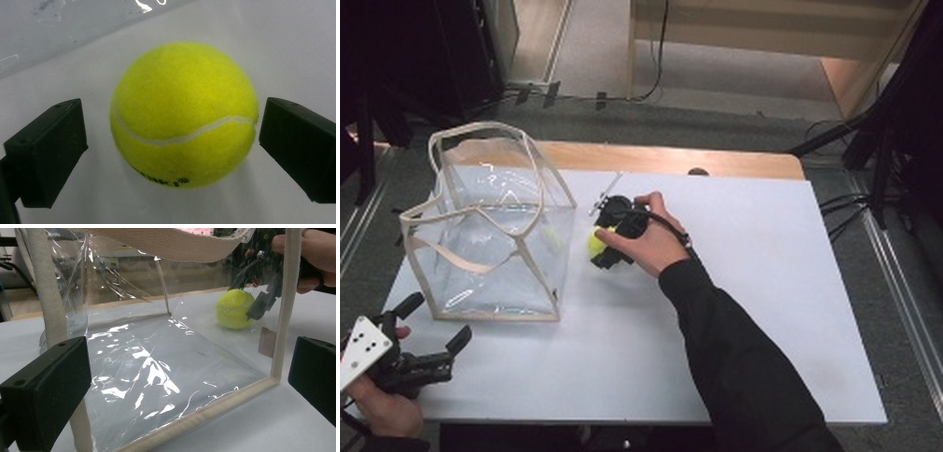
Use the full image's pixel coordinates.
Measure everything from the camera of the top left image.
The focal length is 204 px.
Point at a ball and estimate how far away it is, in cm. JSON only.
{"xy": [185, 112], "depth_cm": 6.6}
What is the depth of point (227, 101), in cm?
6.8
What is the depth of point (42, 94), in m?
0.131
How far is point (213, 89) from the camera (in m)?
0.068
